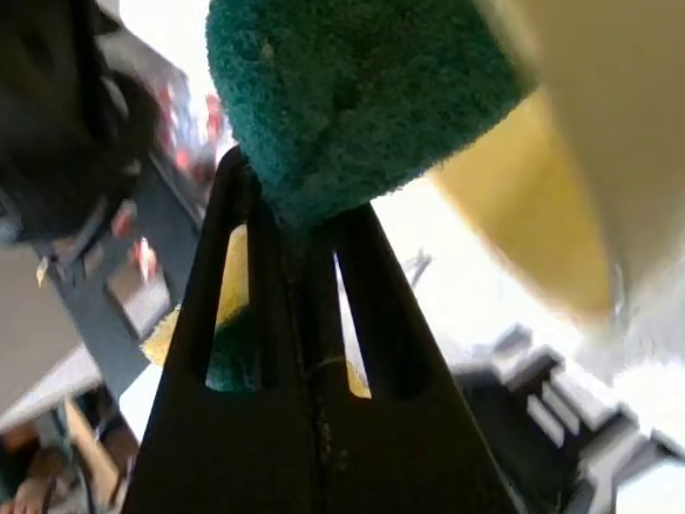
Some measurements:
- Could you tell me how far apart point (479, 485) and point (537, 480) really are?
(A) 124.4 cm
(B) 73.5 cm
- B
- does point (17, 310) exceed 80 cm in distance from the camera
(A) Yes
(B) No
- A
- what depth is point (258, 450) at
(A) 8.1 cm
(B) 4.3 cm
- A
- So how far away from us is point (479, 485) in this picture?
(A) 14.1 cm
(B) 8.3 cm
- B
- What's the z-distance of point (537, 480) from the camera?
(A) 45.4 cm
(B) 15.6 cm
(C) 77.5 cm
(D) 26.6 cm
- C
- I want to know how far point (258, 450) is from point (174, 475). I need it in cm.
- 0.9 cm
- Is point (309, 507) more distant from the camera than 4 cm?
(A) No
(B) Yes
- B
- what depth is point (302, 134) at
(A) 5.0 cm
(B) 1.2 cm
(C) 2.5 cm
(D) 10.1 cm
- D
